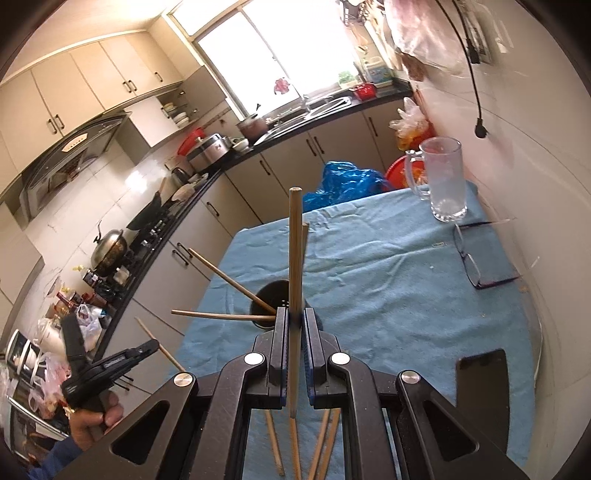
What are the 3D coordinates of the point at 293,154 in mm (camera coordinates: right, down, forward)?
(11, -663, 1396)

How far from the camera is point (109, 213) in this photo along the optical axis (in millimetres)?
1209

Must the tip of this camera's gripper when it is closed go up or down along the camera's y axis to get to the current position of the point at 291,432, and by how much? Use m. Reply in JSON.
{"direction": "down", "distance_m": 0.216}

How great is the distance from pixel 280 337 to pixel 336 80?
196.5 cm

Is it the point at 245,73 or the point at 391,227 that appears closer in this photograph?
the point at 391,227

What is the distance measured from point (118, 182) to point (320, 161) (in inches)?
59.03

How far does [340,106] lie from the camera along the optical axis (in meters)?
1.182

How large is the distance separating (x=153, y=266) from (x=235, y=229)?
0.736 meters

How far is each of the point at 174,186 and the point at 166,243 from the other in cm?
88.6

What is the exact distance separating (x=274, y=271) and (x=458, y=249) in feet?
1.280

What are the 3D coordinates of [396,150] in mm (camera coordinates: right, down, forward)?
(649, -647, 1189)

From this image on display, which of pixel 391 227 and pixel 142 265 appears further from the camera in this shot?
pixel 142 265

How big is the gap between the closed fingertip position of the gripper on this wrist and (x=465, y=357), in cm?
25.3

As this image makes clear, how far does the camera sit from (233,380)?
0.066 meters

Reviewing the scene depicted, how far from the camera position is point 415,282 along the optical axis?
12.90 inches

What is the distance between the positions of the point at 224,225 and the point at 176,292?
0.616 metres

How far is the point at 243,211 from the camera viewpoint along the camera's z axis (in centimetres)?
175.0

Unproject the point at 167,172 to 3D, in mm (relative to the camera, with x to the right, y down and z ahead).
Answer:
(-1098, -728, 1704)

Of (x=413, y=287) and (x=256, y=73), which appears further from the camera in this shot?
(x=256, y=73)

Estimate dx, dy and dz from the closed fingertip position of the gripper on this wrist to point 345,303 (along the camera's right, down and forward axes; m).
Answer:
(0.090, 0.046, 0.244)

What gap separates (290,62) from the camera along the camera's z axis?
134.9 cm

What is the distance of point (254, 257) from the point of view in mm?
603

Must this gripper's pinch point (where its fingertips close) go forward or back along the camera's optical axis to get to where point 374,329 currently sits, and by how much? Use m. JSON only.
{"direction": "forward", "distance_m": 0.185}

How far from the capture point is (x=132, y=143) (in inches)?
49.55

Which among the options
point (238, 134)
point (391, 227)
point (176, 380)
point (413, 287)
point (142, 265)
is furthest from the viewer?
point (238, 134)

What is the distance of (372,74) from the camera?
1.141m

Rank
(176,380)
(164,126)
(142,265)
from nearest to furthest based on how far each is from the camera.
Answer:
(176,380)
(142,265)
(164,126)
